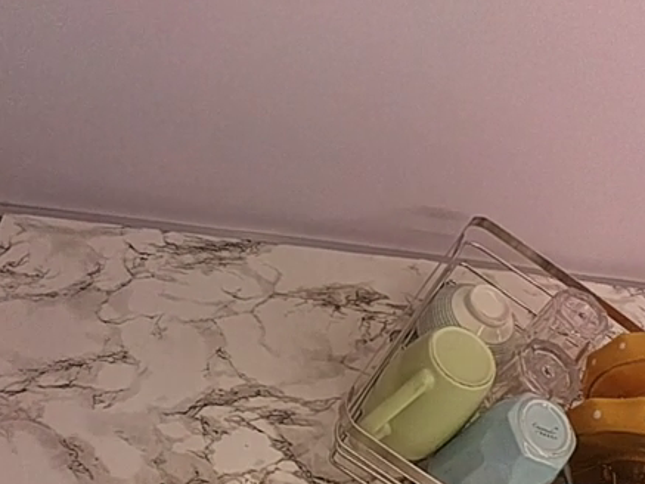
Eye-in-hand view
Seen from the camera, of pixel (86, 461) and pixel (102, 120) the further one is pixel (102, 120).
The camera is separated from pixel (483, 263) by 635 mm.
By my estimate, pixel (204, 80) is 439 mm from the camera.
